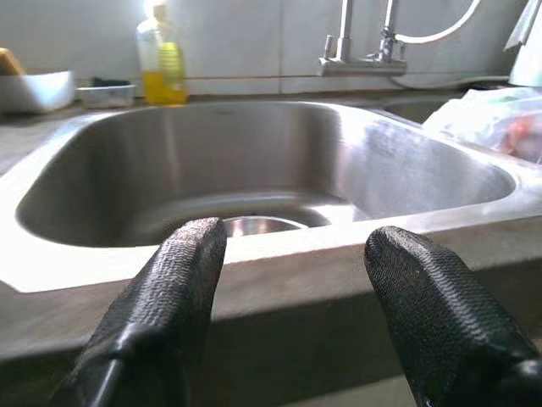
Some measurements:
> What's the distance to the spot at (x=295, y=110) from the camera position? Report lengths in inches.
24.3
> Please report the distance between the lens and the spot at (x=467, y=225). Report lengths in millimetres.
214
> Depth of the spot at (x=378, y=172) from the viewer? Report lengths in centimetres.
53.2
